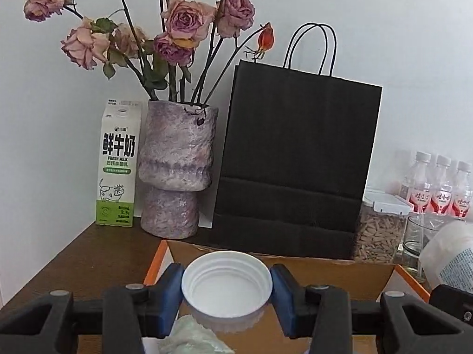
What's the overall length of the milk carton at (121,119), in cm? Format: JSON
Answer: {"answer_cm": 23.5}
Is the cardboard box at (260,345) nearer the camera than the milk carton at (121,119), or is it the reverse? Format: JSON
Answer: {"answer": "cardboard box"}
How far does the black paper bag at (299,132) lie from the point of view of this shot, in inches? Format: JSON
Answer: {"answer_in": 22.9}
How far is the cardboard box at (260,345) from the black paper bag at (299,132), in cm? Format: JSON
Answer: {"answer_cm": 36.0}
